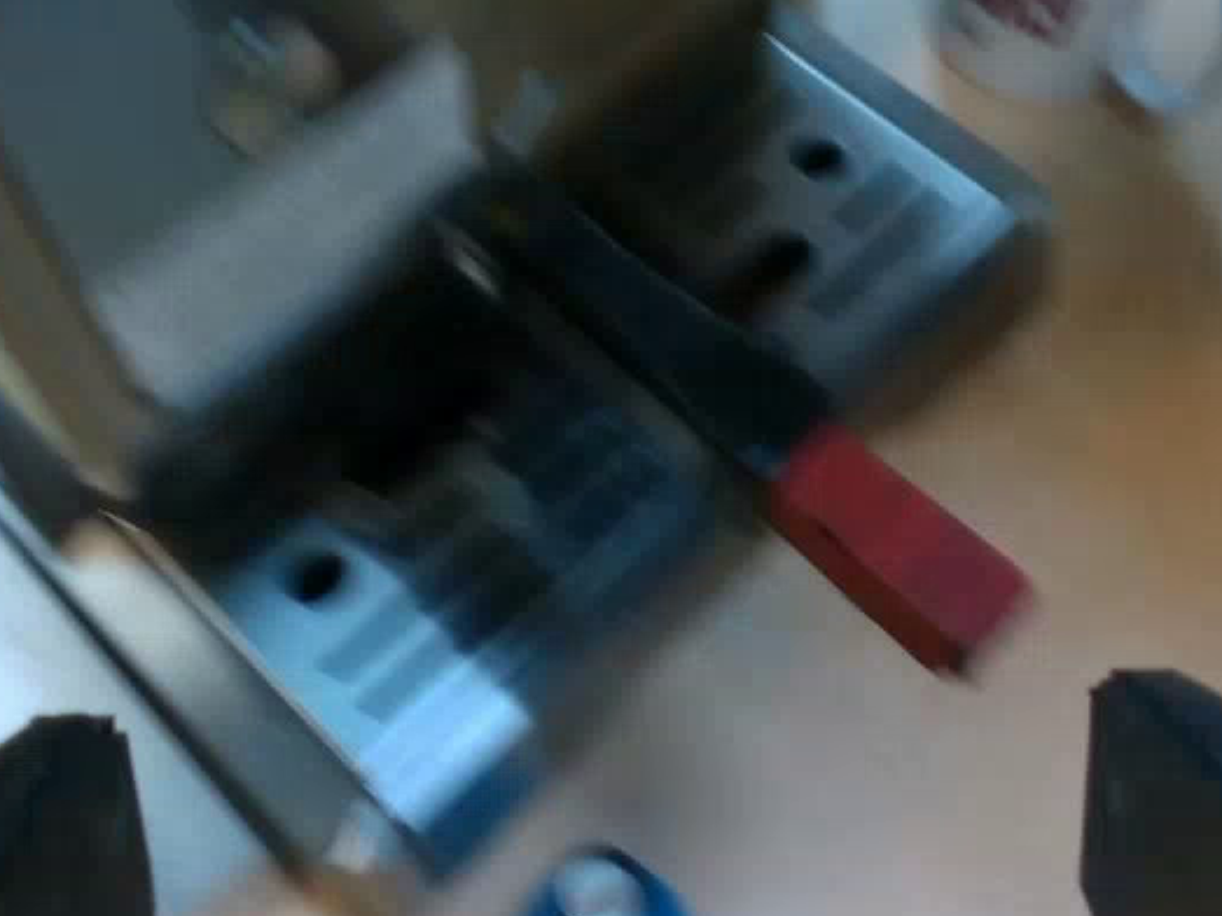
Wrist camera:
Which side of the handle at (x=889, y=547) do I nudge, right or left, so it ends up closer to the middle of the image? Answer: right
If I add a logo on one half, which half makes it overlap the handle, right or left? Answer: right
